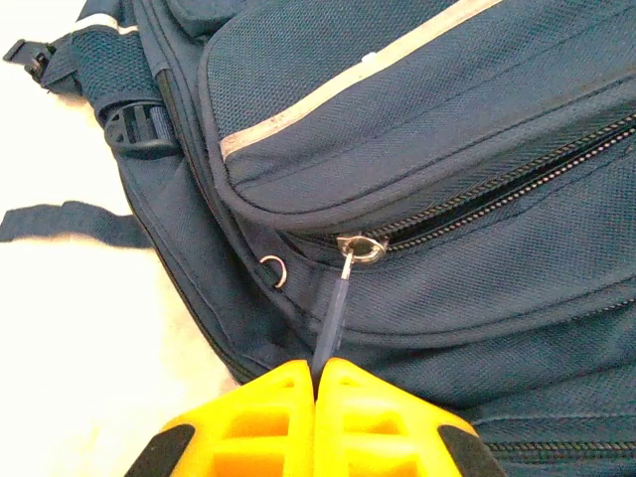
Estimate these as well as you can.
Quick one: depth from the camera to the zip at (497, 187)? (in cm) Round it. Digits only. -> 11
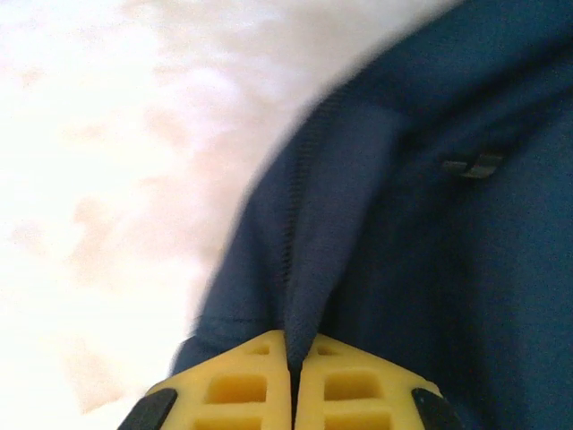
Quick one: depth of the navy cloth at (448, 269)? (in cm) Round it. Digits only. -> 14
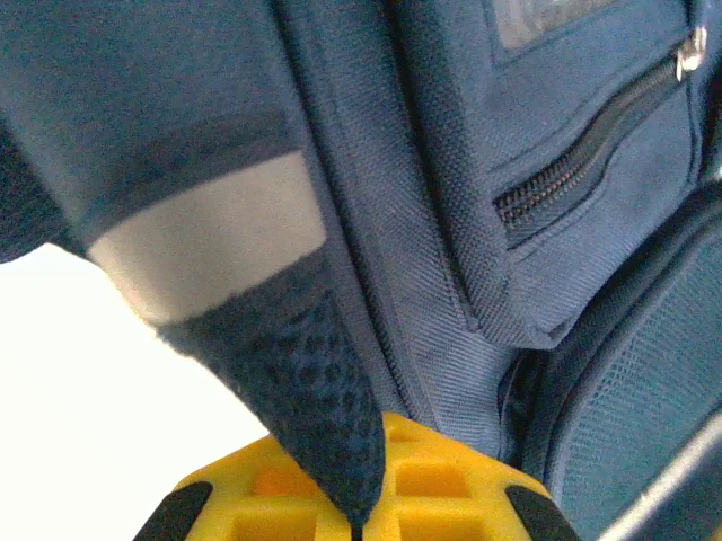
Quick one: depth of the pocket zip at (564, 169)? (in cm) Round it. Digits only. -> 11
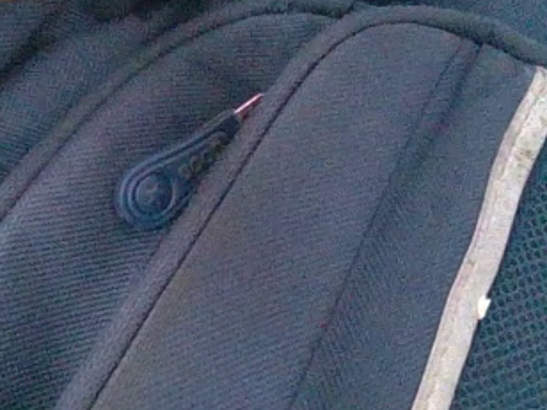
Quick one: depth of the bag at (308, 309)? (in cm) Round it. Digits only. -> 13
